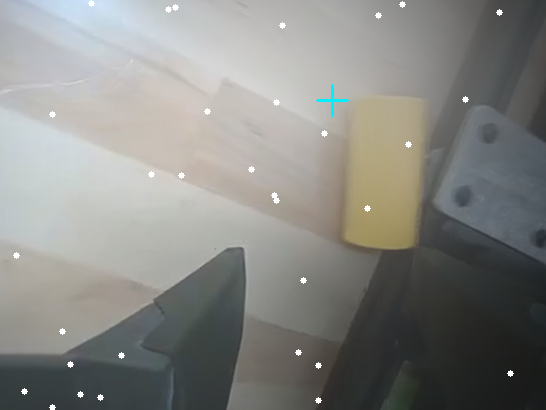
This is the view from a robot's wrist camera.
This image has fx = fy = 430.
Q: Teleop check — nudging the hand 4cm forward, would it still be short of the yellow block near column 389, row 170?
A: yes
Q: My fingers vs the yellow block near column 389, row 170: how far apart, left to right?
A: right 3.1cm
